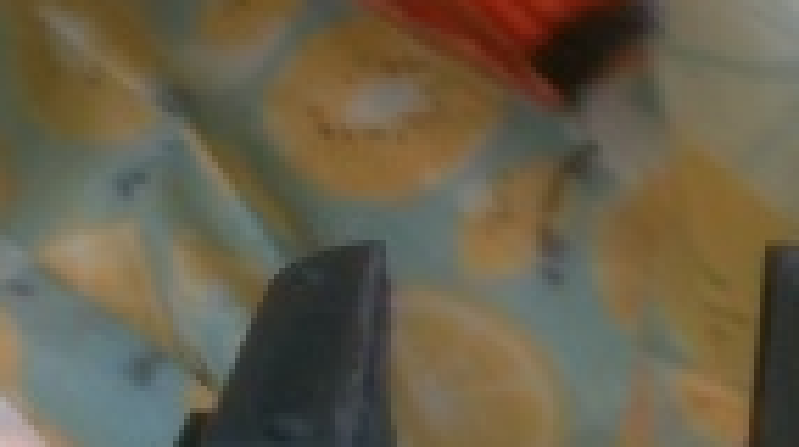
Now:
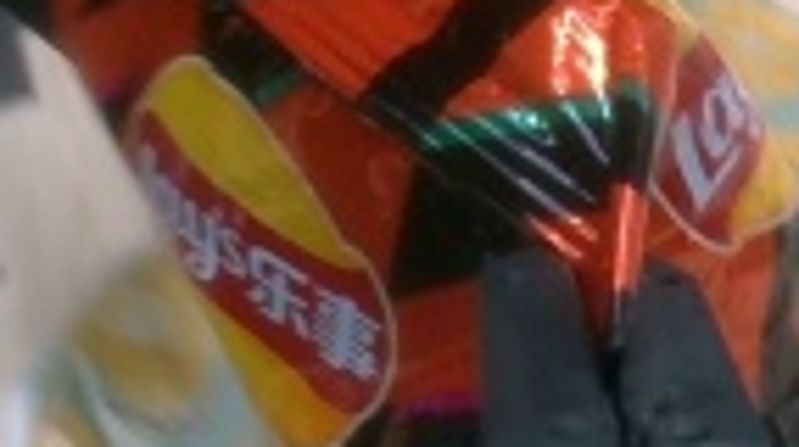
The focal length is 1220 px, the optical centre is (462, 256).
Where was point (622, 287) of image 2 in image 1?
moved
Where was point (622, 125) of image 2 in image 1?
moved
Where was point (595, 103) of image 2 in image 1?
moved
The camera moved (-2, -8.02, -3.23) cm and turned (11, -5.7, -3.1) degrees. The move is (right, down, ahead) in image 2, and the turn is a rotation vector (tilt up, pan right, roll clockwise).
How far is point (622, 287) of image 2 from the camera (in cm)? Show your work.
In image 1: it moved, so can't triangulate
Depth by eye ≈ 10.1 cm
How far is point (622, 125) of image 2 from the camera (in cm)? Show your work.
In image 1: it moved, so can't triangulate
Depth by eye ≈ 12.1 cm
